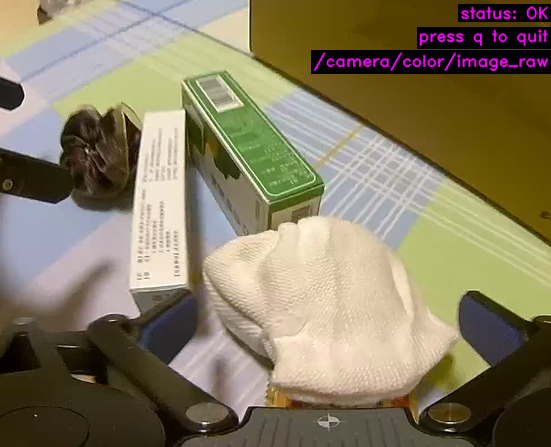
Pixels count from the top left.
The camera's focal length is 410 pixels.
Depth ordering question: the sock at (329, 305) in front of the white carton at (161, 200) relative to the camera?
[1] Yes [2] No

1

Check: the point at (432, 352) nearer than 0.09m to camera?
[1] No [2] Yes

1

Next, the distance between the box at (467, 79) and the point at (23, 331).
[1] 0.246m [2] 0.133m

1

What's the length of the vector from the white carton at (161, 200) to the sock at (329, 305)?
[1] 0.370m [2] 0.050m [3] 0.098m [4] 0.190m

3

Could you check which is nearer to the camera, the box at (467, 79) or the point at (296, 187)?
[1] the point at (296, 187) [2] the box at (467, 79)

1

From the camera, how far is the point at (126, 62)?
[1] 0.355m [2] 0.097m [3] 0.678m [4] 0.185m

1

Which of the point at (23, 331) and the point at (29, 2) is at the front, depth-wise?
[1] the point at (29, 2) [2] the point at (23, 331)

2

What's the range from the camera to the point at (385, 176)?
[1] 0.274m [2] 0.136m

1

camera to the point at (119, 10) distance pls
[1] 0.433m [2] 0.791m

1

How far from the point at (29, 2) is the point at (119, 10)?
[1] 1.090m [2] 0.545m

1

